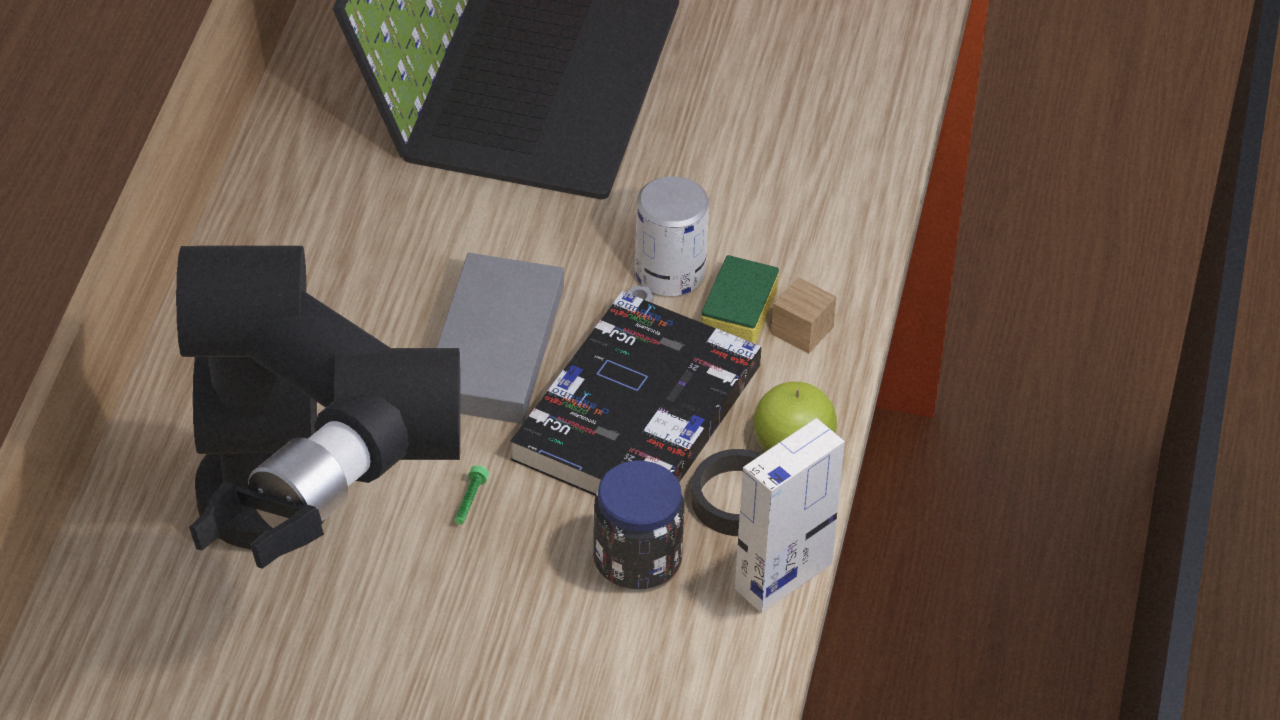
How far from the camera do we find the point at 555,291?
3415mm

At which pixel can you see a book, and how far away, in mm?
(636, 395), 3324 mm

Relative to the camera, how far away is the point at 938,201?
4.265m

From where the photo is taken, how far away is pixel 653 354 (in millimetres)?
3362

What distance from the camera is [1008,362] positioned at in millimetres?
4636

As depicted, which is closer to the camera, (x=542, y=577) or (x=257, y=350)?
(x=257, y=350)

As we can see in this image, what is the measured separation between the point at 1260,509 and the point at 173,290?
168.6cm

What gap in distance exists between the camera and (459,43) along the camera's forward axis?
3.697 meters

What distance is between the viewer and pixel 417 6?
361.2 centimetres

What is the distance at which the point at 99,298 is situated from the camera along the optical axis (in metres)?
3.219

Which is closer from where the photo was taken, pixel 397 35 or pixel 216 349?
pixel 216 349

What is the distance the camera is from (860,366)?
3.397 meters

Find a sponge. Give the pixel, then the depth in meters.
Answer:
[741,297], 3.409 meters

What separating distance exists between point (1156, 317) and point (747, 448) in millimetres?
1524

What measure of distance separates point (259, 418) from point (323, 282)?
0.382 m

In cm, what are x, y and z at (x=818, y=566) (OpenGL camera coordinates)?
(17.2, -19.9, -320.2)

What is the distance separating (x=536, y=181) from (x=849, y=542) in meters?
1.034

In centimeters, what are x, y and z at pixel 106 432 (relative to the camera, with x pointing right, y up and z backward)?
(-53.2, -7.2, -331.4)

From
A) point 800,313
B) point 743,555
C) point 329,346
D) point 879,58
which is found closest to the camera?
point 329,346
